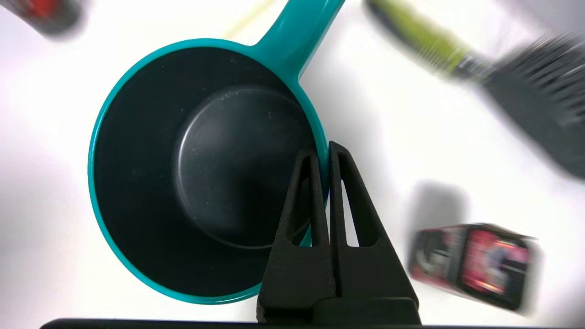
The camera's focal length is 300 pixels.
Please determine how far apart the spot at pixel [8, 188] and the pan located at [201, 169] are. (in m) 0.192m
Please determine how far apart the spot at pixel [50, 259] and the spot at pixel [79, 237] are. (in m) 0.027m
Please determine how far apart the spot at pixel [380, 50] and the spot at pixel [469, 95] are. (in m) 0.108m
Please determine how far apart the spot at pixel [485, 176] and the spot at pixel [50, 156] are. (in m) 0.419m
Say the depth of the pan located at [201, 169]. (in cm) 22.3cm
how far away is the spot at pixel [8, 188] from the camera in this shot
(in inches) 10.5in
